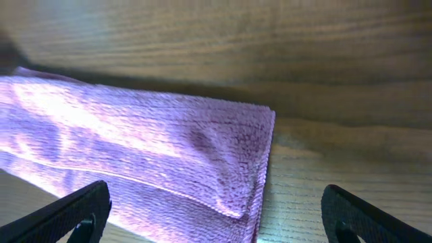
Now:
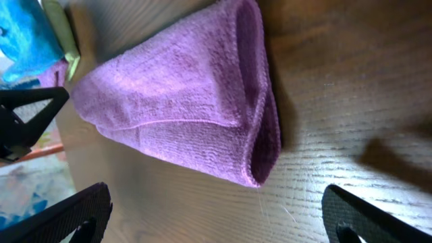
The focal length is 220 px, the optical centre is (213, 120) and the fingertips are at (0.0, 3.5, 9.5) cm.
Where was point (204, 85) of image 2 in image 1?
[208, 166]
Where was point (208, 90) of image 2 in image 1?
[209, 172]
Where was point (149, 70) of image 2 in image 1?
[143, 127]
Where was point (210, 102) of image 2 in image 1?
[206, 183]
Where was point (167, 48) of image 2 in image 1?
[183, 121]
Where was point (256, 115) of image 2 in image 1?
[254, 208]
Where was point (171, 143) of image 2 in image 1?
[140, 209]
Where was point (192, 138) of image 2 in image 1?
[174, 212]
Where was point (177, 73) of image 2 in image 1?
[182, 145]
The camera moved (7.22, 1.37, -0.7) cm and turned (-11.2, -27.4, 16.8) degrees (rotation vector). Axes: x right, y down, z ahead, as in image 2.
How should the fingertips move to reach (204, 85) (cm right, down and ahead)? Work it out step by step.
Match in image 1: (208, 166)
Lens distortion: small
With the camera's turn undone = (208, 166) rotated by (11.2, 27.4, -16.8) degrees = (327, 108)
Shift in x = 327 − 204 = 123 px
Pixels from centre = 327 − 213 = 114 px
Depth = (focal length × move right − pixels from centre × move ahead) ÷ shift = (220 × 7.22 − 114 × (-0.7)) ÷ 123 = (1588.4 − (-79.8)) ÷ 123 = 1668.2 ÷ 123 = 13.6 cm
Right of the camera = (x − centre x) × depth ÷ focal length = (204 − 213) × 13.6 ÷ 220 = -0.6 cm
Down from the camera = (y − centre y) × depth ÷ focal length = (85 − 120) × 13.6 ÷ 220 = -2.2 cm
Offset = (right, down, depth) − fingertips = (-0.6, -2.2, 13.6) − (0.0, 3.5, 9.5) = (-0.6, -5.7, 4.1) cm
Would the fingertips close on that exact spot? no
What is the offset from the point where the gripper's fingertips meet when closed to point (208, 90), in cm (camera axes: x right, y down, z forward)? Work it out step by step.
Match in image 1: (209, 172)
Lens distortion: small
With the camera's turn undone = (209, 172) rotated by (11.2, 27.4, -16.8) degrees = (330, 114)
Shift in x = 330 − 208 = 122 px
Pixels from centre = 330 − 213 = 117 px
Depth = (focal length × move right − pixels from centre × move ahead) ÷ shift = (220 × 7.22 − 117 × (-0.7)) ÷ 122 = (1588.4 − (-81.9)) ÷ 122 = 1670.3 ÷ 122 = 13.7 cm
Right of the camera = (x − centre x) × depth ÷ focal length = (208 − 213) × 13.7 ÷ 220 = -0.3 cm
Down from the camera = (y − centre y) × depth ÷ focal length = (90 − 120) × 13.7 ÷ 220 = -1.9 cm
Offset = (right, down, depth) − fingertips = (-0.3, -1.9, 13.7) − (0.0, 3.5, 9.5) = (-0.3, -5.4, 4.2) cm
Would the fingertips close on that exact spot? no
